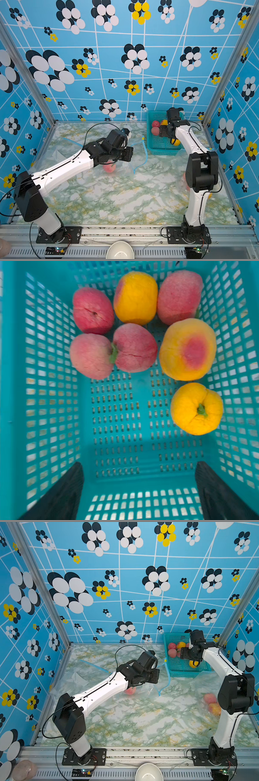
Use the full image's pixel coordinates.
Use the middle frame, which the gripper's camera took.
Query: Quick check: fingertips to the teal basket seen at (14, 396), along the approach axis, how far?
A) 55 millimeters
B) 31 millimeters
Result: A
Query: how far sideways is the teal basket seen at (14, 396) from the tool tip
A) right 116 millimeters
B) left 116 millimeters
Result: B
